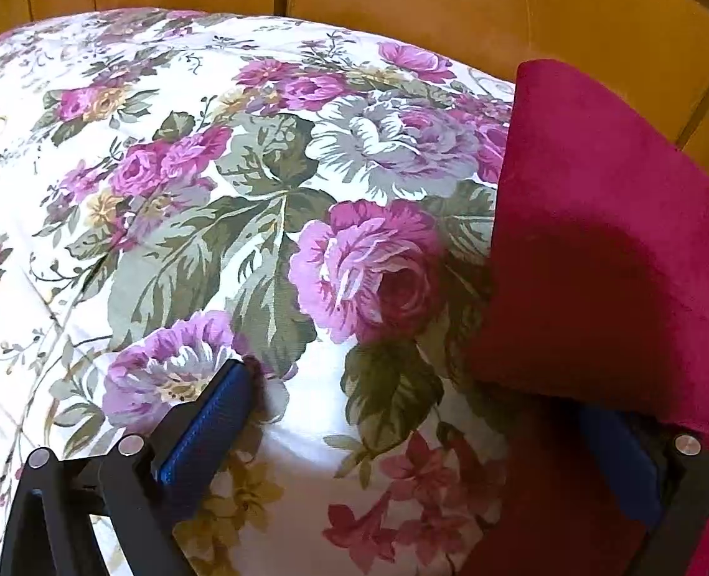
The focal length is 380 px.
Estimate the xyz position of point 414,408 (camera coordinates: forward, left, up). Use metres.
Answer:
(0.112, -0.018, -0.037)

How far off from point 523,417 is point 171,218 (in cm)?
15.1

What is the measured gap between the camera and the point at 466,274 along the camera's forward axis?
0.434ft

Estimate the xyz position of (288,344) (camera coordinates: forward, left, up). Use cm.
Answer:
(12.0, 2.1, -1.8)

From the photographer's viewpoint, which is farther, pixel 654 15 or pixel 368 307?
pixel 654 15

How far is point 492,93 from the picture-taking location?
23.0 cm

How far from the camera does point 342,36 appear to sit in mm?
261

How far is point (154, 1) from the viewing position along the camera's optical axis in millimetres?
351

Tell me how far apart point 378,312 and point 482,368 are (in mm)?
38

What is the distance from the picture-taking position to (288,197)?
0.484 ft

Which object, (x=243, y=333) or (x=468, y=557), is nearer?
(x=468, y=557)

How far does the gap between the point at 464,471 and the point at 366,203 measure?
10.2cm

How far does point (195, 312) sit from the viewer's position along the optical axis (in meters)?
0.124

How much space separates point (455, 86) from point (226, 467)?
0.820ft

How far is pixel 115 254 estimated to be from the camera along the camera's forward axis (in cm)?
13.5

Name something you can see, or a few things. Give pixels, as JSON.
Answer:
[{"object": "red garment", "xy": [648, 266]}]

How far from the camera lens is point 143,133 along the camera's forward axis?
0.169 m

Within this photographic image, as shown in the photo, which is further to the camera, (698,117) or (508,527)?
(698,117)
